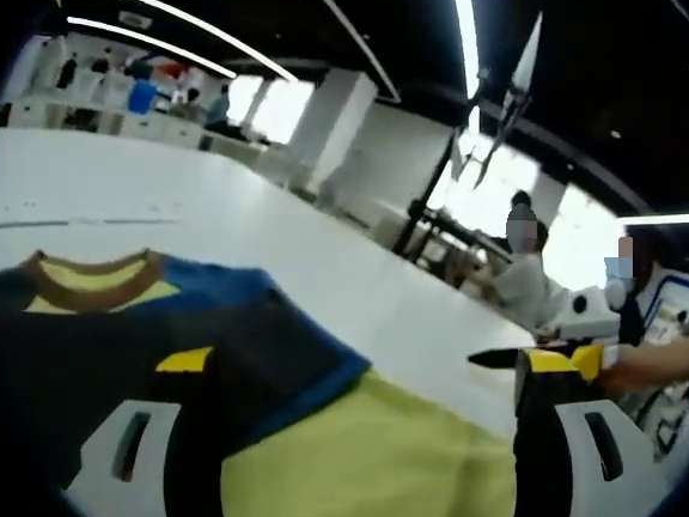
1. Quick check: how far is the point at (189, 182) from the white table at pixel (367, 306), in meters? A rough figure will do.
0.41 m
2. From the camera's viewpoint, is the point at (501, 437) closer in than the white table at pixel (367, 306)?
yes
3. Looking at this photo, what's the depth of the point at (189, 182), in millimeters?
423 mm
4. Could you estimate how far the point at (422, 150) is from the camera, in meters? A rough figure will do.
4.04 m
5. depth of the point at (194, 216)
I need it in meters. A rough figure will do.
0.31 m
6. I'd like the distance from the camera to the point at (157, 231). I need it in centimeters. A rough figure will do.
23 cm
